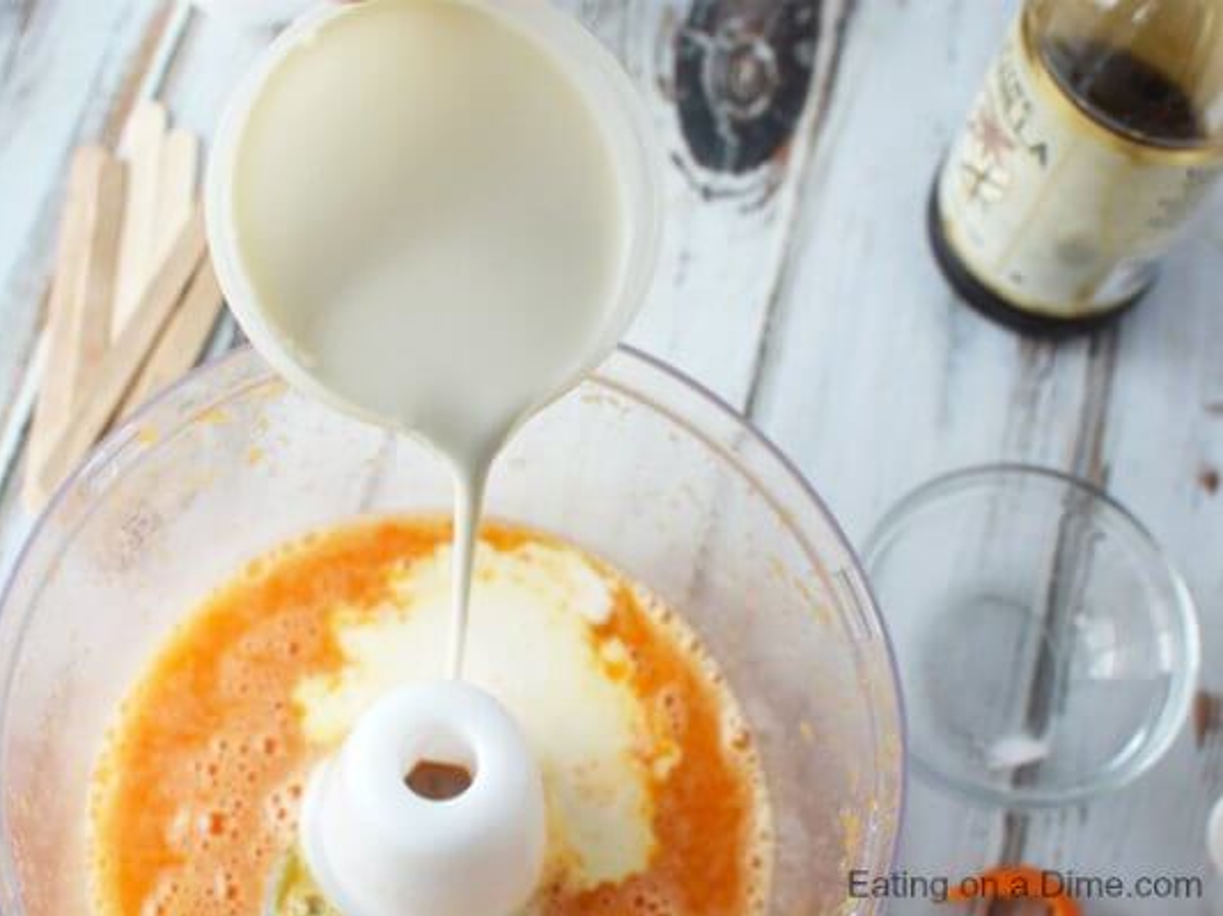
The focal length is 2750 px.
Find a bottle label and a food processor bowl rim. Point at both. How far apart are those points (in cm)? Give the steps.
Bottle label: at (1061, 196), depth ≈ 66.1 cm
Food processor bowl rim: at (125, 432), depth ≈ 64.6 cm
Gap across the image ≈ 23.0 cm
Depth gap = 66.1 - 64.6 = 1.5 cm
Straight-line distance = √(gap across the image² + depth gap²) = √(23.0² + 1.5²) = 23.0 cm
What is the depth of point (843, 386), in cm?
70.7
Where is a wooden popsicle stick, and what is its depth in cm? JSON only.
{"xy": [76, 295], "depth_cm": 70.4}
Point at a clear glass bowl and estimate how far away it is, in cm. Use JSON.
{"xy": [1033, 634], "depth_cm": 69.1}
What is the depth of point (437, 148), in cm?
57.2
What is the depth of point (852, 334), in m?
0.714
